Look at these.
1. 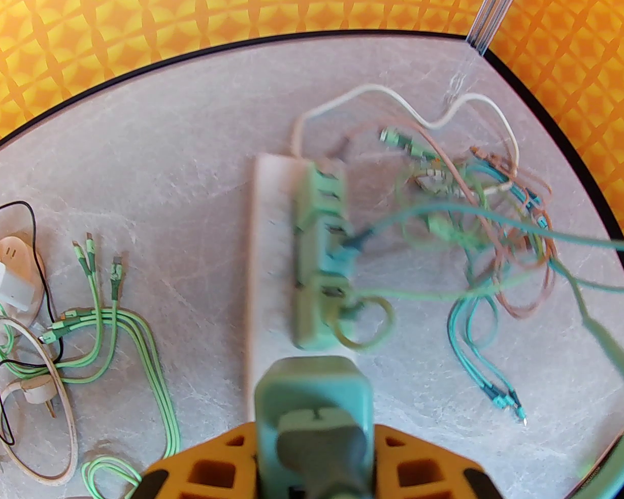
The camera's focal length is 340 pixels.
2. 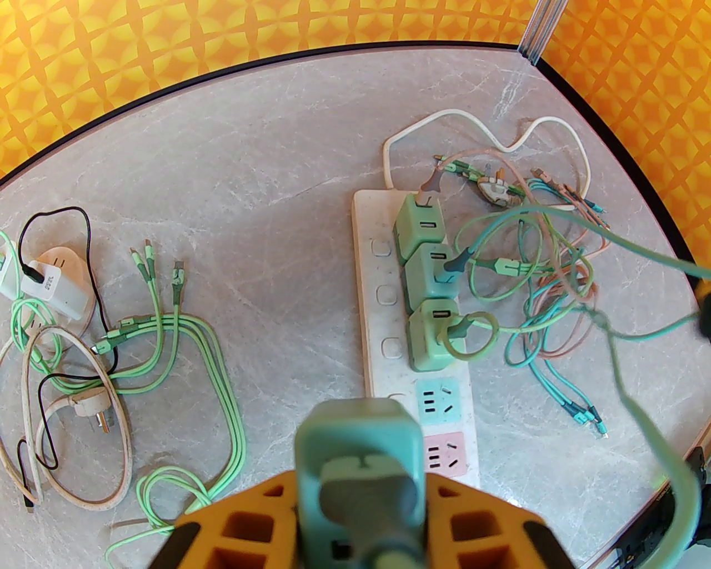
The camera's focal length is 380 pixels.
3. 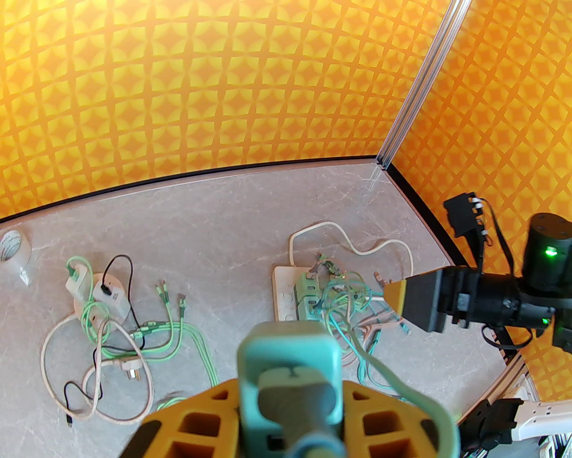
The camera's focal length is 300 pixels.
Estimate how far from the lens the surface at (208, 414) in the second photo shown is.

27.0 cm

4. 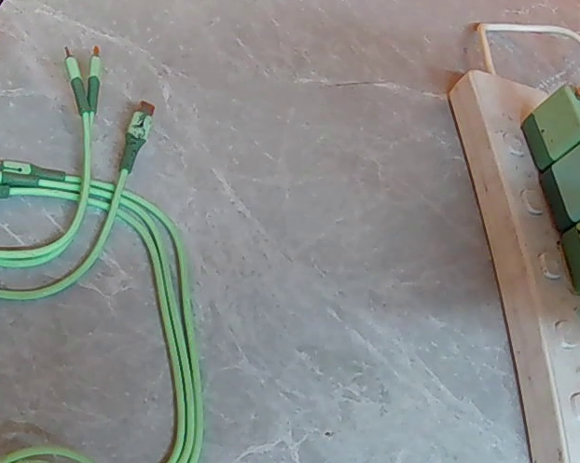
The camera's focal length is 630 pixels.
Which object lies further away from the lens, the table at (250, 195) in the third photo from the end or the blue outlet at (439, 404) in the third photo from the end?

The table

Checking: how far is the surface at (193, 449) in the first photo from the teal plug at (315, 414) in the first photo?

3.2 cm

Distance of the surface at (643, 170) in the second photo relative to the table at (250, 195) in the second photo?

62.2 cm

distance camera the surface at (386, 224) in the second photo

32.0 cm

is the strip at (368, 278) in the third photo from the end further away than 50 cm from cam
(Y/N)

N

